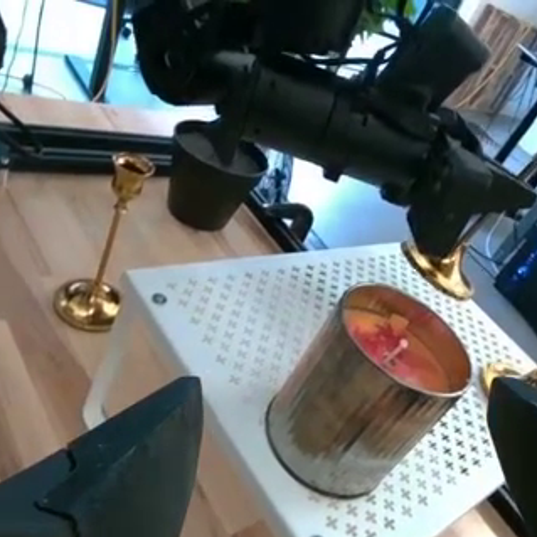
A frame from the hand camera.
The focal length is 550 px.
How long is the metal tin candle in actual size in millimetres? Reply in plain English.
The length of the metal tin candle is about 114 mm.
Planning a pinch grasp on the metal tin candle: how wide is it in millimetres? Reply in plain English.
The metal tin candle has a width of 70 mm.
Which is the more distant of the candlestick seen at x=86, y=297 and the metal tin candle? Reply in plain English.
Of the candlestick seen at x=86, y=297 and the metal tin candle, the one sitting further away is the candlestick.
